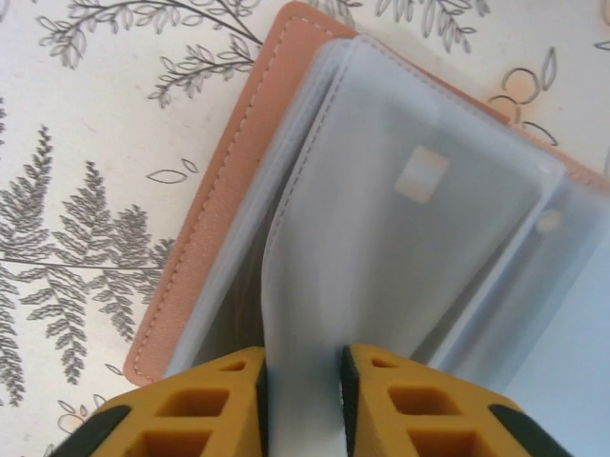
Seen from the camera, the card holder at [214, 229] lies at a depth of 3.6 in.
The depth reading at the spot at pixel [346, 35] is 3.4 in.
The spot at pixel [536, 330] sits 4.1 in from the camera.
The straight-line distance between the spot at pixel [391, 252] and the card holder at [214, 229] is 1.7 in.
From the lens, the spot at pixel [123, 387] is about 4.1 in away.
